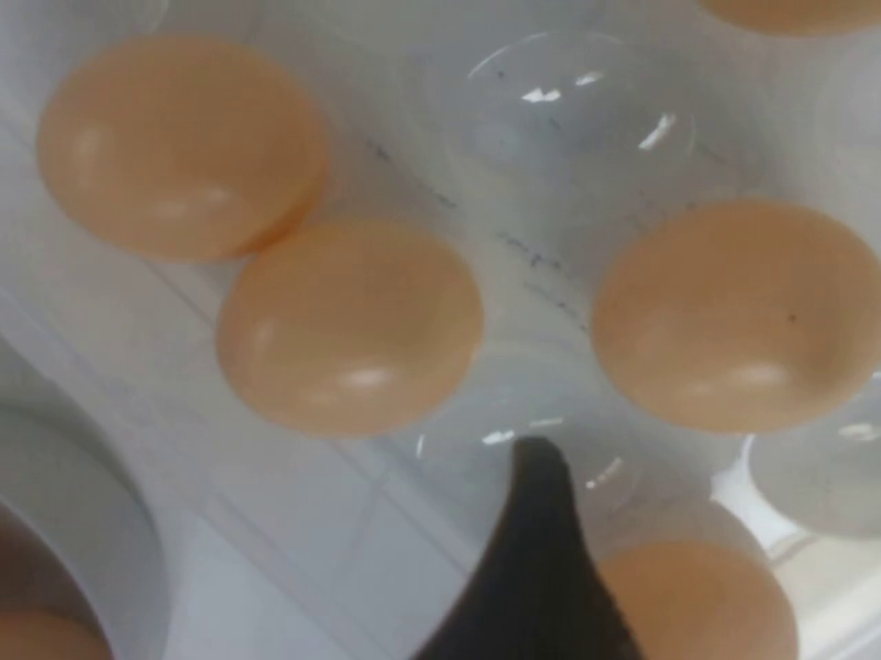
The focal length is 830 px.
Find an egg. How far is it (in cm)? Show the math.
Pixel: (695, 605)
Edge pixels: (614, 598), (786, 598)
Span in the image = 786 - 614 = 172 px
Actual span: about 3.8 cm
Distance = focal length * actual span / span in the image = 830 * 3.8 / 172 = 18.3 cm
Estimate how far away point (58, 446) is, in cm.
21.0
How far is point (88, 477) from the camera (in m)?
0.208
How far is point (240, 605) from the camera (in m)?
0.223
